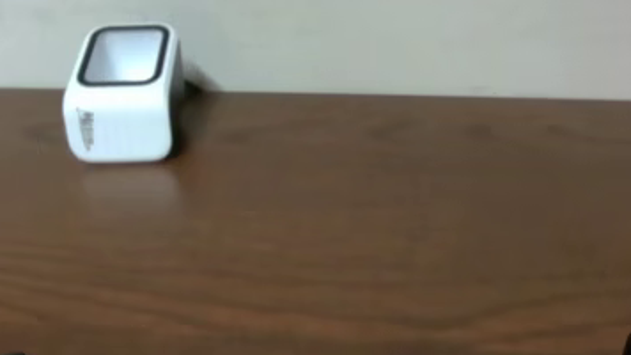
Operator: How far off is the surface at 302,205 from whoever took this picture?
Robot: 434 mm
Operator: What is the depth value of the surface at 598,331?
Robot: 318 mm
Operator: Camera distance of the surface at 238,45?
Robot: 596 mm
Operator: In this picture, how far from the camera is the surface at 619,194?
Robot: 437 mm
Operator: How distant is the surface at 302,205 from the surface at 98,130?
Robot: 183 mm
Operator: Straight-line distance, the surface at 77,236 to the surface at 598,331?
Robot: 340 mm
